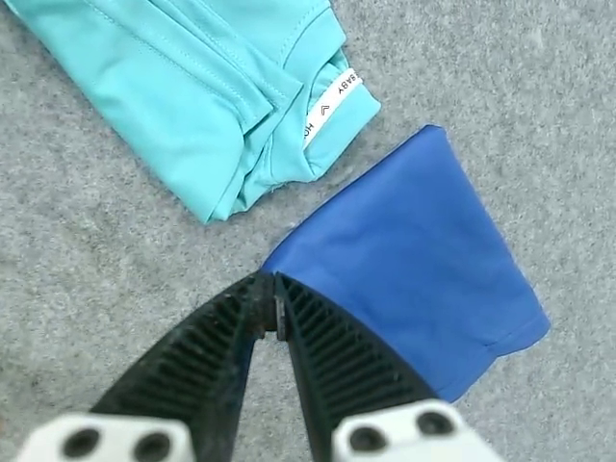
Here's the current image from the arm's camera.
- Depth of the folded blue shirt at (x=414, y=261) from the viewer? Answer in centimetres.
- 28.7 centimetres
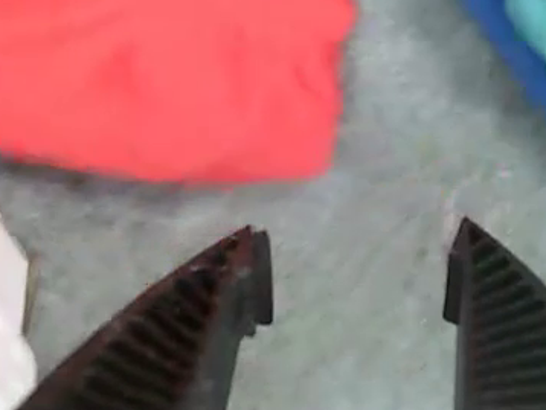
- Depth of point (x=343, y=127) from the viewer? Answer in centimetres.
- 24.9 centimetres
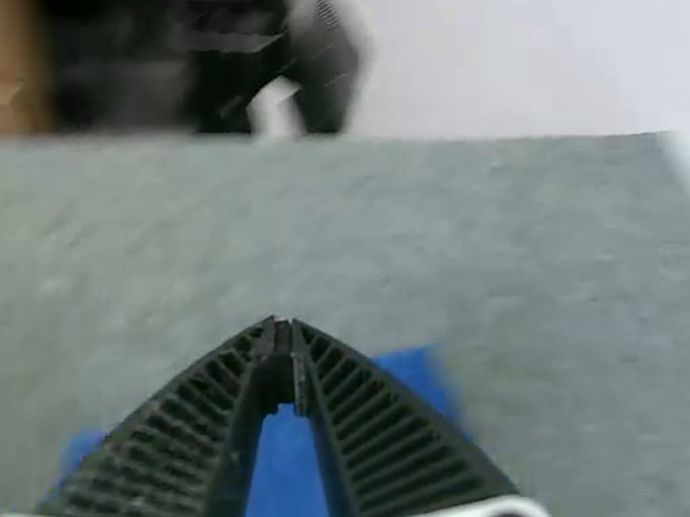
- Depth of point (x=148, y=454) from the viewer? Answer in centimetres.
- 9.1 centimetres
